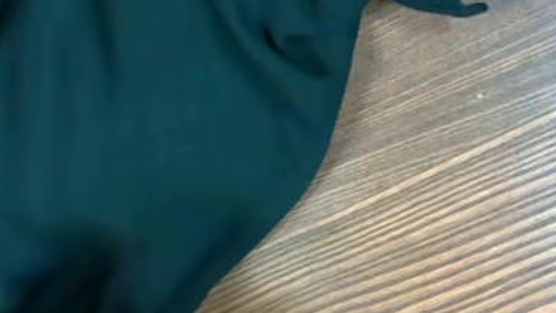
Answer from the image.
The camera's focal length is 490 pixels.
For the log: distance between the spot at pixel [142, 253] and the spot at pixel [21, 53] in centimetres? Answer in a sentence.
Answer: It comes to 16.1 cm.
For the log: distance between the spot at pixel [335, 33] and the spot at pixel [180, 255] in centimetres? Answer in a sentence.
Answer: It comes to 17.9 cm.
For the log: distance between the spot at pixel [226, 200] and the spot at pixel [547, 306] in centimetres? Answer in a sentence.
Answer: It comes to 21.0 cm.
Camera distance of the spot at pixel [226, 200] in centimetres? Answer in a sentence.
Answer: It's roughly 32.3 cm from the lens.
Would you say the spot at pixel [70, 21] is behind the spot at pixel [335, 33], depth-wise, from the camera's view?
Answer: yes
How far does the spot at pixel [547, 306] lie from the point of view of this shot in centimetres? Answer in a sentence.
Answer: The camera is 28.4 cm from the spot at pixel [547, 306].
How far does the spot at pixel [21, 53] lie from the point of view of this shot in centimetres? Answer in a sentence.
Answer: It's roughly 34.6 cm from the lens.
